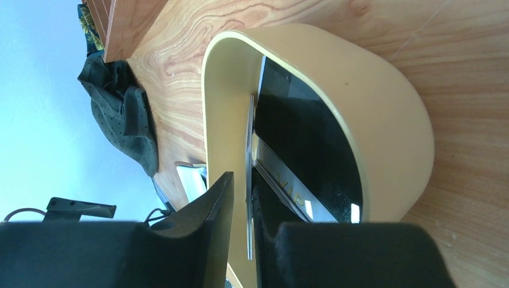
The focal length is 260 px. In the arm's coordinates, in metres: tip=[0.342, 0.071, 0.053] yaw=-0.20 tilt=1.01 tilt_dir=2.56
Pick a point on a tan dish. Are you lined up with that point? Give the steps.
Tan dish: pixel (368, 94)
Spot straight below the gripper: (273, 163)
Offset right in the picture ≈ 0.062 m
Offset up in the picture ≈ 0.069 m
Picture right, in the arm's axes = (cos(yaw), sin(yaw)) = (cos(-0.20), sin(-0.20)) = (0.980, -0.199)
Picture up, in the arm's axes = (-sin(yaw), cos(yaw)) = (0.199, 0.980)
Move = offset right × picture right + offset up × picture up = 0.062 × (0.980, -0.199) + 0.069 × (0.199, 0.980) = (0.074, 0.055) m
Target = tip + move = (0.342, 0.071) + (0.074, 0.055) = (0.416, 0.126) m
Distance to move = √(0.074² + 0.055²) = 0.092 m
Lined up (within 0.02 m)? 0.092 ≥ 0.02, so no
